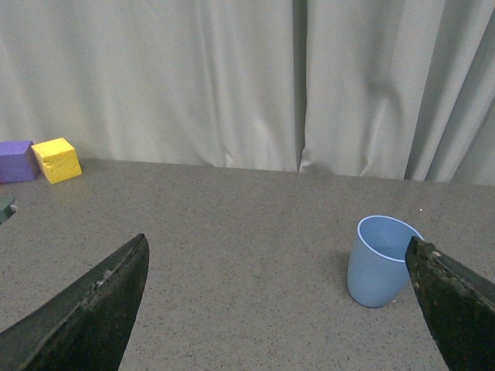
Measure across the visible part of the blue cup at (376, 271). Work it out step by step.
Physical size ≈ 11.8 cm
Opposite edges: (364, 306), (395, 218)
Size in pixels = sqrt((395 - 364)^2 + (306 - 218)^2) = 93 px
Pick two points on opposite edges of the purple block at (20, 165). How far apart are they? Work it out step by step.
Physical size ≈ 8.2 cm
Opposite edges: (20, 141), (20, 182)
Size in pixels = 182 - 141 = 41 px
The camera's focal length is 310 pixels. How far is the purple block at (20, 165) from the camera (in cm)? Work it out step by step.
Distance = focal length * physical size / size in pixels = 310 * 8.2 / 41 = 62.0 cm
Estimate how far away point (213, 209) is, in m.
0.565
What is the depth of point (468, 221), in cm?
56.6
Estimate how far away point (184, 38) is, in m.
0.548
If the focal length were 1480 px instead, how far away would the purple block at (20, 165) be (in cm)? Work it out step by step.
Distance = focal length * physical size / size in pixels = 1480 * 8.2 / 41 = 296.0 cm
